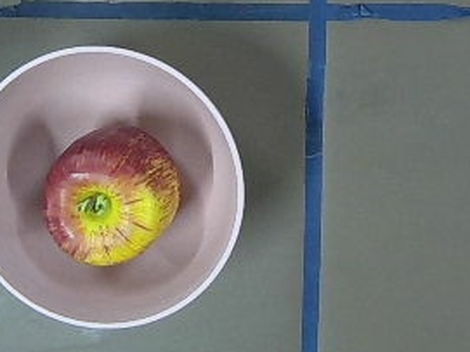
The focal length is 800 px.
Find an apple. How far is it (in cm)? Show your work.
Location: (111, 186)
Endpoints: (59, 246), (161, 144)
Size in the image = sqrt((161 - 59)^2 + (246 - 144)^2) = 144 px
Physical size: about 7.5 cm
Depth = focal length * physical size / size in the image = 800 * 7.5 / 144 = 41.7 cm
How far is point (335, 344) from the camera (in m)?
0.489
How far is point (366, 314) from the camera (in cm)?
48.5
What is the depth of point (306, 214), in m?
0.479
